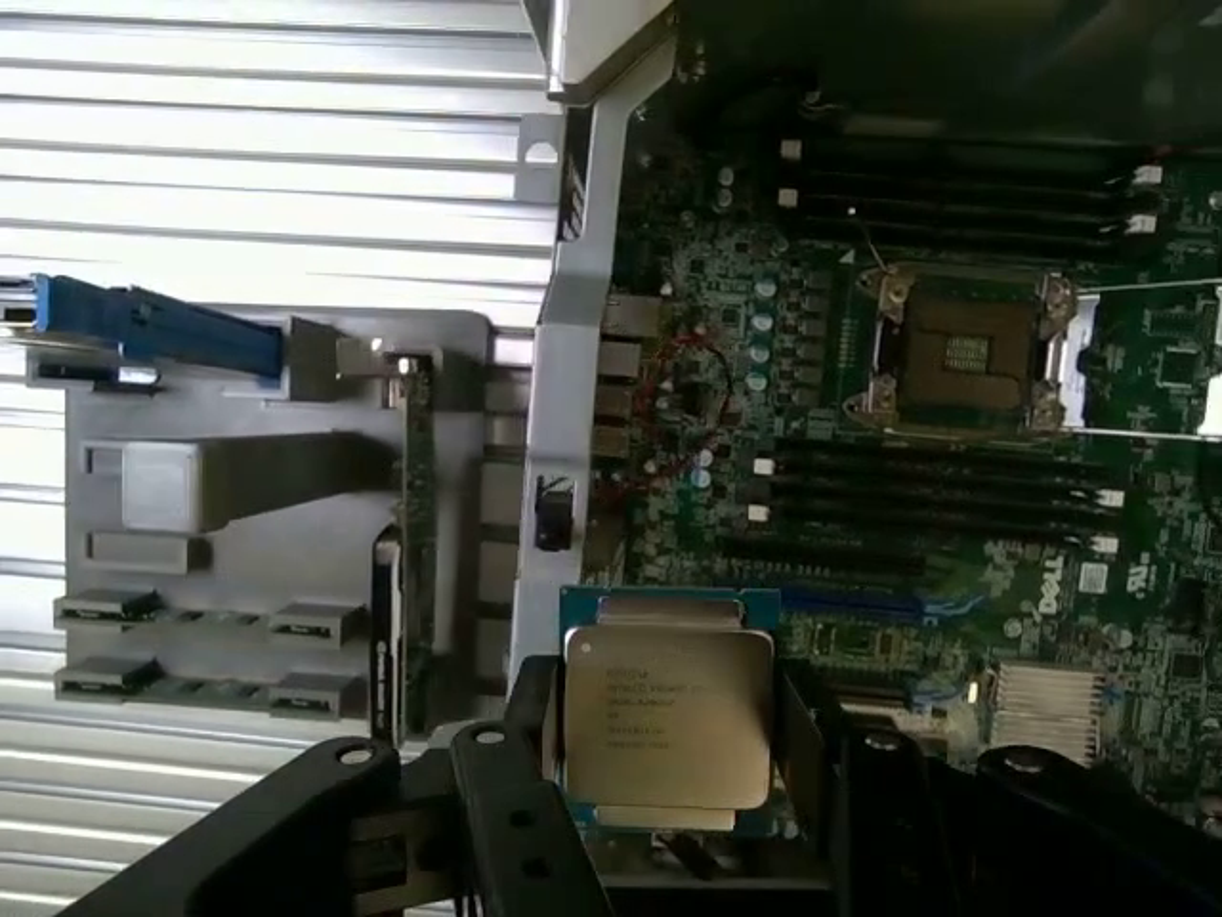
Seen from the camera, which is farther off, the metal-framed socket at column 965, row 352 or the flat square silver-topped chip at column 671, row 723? the metal-framed socket
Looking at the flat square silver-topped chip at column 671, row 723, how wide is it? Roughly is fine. 4 cm
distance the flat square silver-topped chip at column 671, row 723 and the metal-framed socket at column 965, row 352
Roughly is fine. 26 cm
